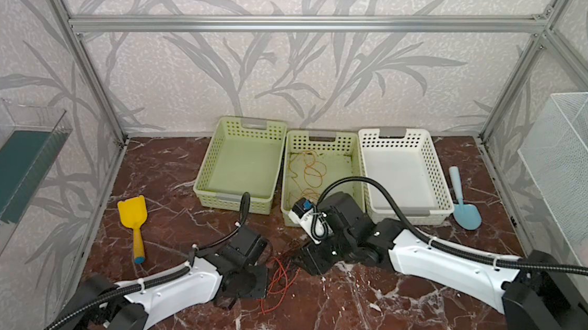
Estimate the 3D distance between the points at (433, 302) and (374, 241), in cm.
38.8
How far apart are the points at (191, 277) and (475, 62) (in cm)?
96.6
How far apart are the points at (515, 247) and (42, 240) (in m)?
1.166
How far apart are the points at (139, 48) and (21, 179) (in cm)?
52.0
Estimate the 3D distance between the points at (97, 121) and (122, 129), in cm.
10.0
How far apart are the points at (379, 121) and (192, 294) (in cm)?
87.5
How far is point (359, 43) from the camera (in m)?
1.042
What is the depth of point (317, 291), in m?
0.908
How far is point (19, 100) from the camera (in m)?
0.824
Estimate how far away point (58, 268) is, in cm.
95.0
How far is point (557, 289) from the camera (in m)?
0.468
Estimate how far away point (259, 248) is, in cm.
74.0
